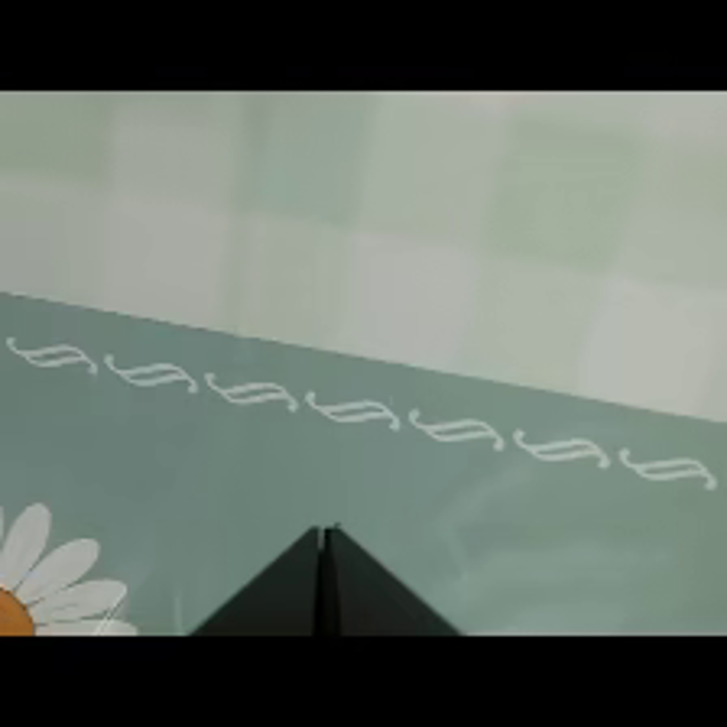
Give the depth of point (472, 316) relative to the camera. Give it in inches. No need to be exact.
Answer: 10 inches
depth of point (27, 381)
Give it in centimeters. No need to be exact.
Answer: 28 centimeters
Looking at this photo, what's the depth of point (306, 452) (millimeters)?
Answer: 282 millimeters
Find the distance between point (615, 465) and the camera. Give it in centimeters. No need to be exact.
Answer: 27 centimeters
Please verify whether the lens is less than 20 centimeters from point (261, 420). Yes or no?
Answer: no
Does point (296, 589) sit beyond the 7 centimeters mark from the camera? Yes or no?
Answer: yes
